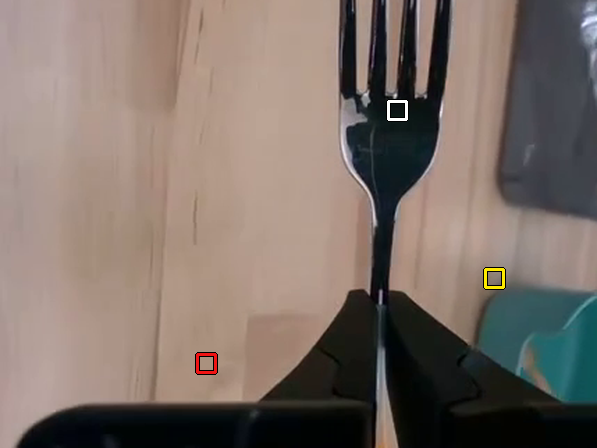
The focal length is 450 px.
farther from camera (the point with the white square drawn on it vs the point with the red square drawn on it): point with the red square drawn on it
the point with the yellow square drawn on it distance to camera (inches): 13
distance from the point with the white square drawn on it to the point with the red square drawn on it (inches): 8
